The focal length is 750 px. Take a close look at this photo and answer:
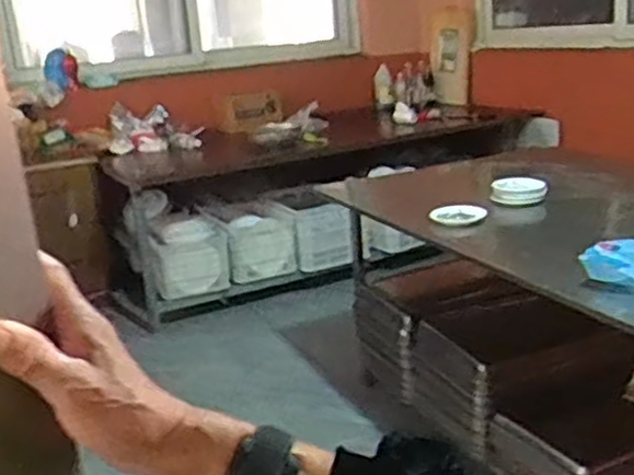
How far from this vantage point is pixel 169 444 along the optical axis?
400 mm

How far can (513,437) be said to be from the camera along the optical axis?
6.788ft

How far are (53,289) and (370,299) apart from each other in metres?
2.13

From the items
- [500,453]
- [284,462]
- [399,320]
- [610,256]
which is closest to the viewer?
[284,462]

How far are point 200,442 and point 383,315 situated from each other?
6.966 ft

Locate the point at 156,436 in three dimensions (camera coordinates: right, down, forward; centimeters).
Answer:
(-8.5, 10.5, 39.7)

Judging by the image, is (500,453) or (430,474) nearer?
(430,474)

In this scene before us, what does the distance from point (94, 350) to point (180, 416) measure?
0.06 metres

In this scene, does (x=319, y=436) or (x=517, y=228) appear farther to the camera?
(x=319, y=436)

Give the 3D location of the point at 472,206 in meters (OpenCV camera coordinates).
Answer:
(0.453, -0.091, 2.193)

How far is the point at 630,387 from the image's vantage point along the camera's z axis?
7.068 ft

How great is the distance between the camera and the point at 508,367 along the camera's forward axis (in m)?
2.15

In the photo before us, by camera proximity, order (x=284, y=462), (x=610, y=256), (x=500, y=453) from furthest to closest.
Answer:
(x=500, y=453), (x=610, y=256), (x=284, y=462)

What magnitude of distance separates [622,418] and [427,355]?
58.7 cm

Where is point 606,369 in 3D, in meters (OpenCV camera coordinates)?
(0.839, 0.383, 2.184)

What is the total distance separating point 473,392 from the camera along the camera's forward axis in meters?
2.13

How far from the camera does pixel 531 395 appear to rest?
2139 millimetres

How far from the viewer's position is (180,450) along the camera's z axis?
15.80 inches

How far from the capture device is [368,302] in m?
2.53

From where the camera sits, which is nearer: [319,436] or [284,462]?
[284,462]

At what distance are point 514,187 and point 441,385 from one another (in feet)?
2.15

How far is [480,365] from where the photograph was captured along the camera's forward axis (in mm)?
2138

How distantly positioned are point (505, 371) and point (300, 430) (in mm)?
855
